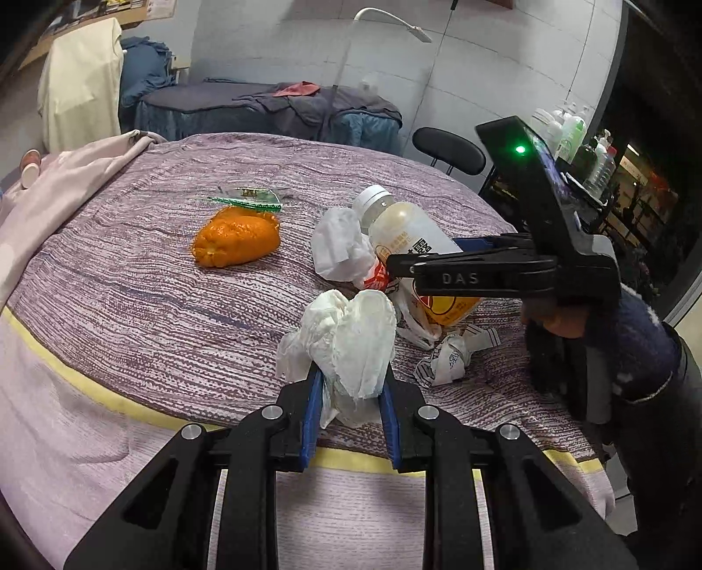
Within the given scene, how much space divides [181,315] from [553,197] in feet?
0.747

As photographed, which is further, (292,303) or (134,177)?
(134,177)

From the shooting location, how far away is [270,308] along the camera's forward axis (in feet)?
0.591

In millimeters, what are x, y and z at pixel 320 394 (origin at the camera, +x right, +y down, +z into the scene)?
(-12, 38, 95)

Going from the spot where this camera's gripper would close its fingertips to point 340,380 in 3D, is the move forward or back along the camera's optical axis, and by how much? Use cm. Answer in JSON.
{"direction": "back", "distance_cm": 3.2}

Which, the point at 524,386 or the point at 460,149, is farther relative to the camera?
the point at 460,149

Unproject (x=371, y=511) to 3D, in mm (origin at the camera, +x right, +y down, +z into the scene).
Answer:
(9, 102, 95)

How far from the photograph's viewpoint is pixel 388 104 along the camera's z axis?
0.938 metres

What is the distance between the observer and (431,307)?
20.7cm

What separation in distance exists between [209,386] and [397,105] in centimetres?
136.7

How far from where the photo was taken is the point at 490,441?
0.066 m

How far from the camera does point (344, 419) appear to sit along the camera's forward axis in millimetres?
107

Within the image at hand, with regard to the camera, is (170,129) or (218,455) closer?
(218,455)

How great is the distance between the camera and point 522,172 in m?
0.107

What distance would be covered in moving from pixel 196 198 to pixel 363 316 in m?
0.267

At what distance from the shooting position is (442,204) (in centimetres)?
31.1

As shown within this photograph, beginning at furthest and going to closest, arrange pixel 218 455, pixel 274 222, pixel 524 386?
pixel 274 222 → pixel 524 386 → pixel 218 455

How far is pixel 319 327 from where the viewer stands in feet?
0.350

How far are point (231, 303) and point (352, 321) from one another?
0.348 ft

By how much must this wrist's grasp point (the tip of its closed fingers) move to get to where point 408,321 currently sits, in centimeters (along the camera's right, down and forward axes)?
(4.3, -1.4, 7.1)

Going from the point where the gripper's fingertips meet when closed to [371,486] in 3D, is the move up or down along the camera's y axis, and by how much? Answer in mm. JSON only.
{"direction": "down", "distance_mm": 57}

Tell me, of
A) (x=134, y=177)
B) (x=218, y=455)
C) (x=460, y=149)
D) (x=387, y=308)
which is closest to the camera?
(x=218, y=455)

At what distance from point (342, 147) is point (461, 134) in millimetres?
933

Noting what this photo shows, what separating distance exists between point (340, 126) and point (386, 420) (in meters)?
0.818

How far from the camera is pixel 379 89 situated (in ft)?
3.430

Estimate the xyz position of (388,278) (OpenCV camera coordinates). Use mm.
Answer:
(32, -14, 232)

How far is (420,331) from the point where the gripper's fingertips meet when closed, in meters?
0.088
